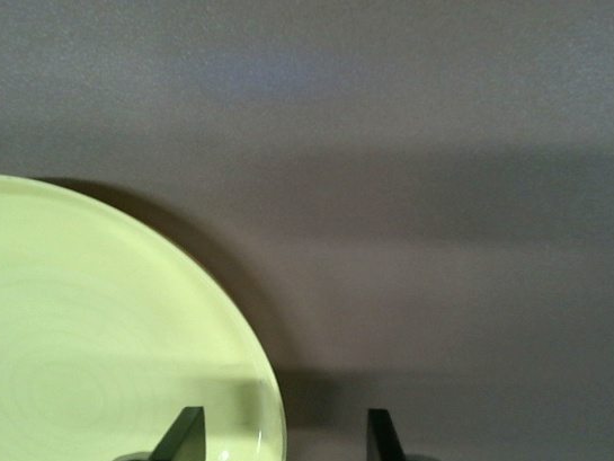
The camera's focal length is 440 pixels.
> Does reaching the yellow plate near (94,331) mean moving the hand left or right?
Left.
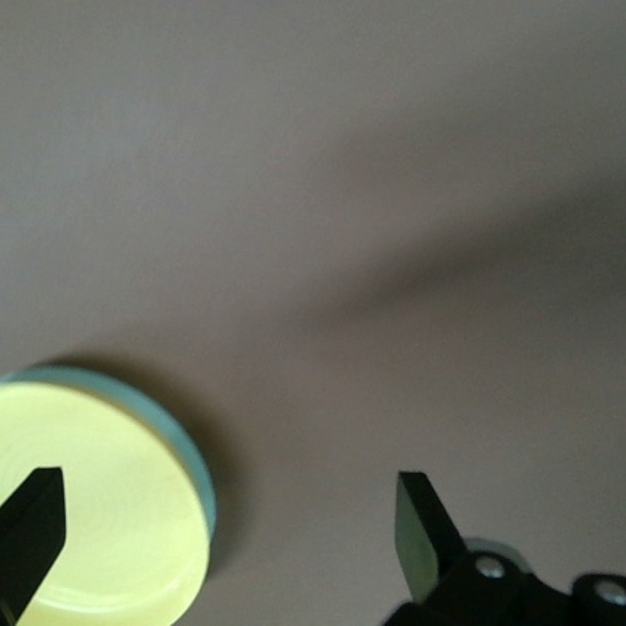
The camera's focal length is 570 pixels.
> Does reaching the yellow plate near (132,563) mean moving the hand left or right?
Left.
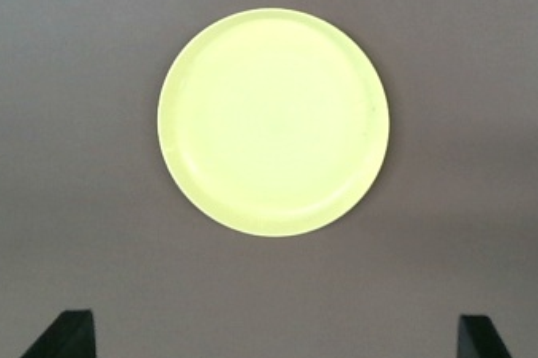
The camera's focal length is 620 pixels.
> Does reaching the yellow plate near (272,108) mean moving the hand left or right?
Left.
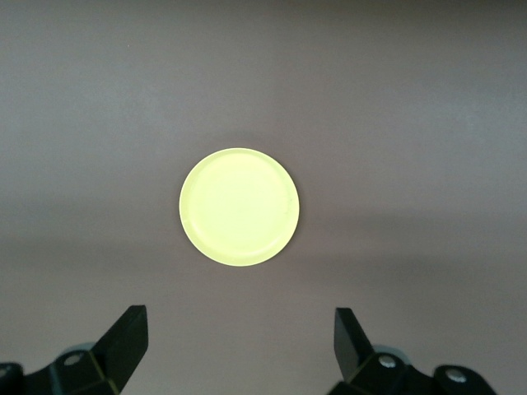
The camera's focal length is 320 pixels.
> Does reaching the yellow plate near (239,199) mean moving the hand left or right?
Left.
